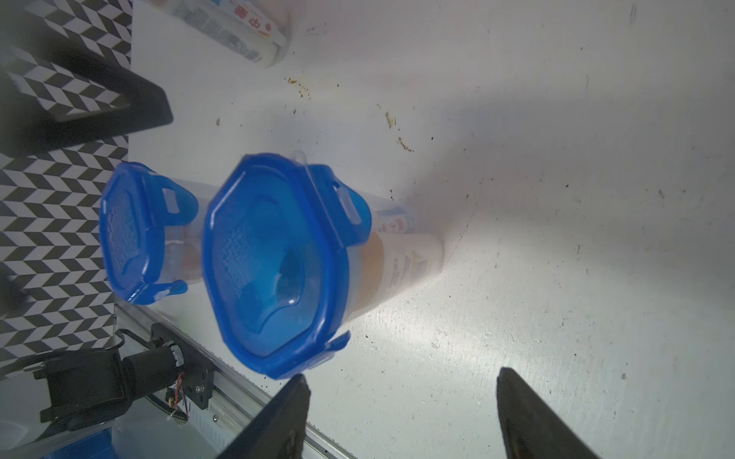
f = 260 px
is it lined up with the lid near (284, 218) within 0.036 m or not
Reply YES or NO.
NO
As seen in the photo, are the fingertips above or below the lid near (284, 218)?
below
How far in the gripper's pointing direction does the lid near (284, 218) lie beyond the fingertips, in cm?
3.3 cm
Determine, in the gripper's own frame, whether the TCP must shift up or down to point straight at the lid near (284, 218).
up
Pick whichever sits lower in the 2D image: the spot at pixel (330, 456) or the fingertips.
the spot at pixel (330, 456)
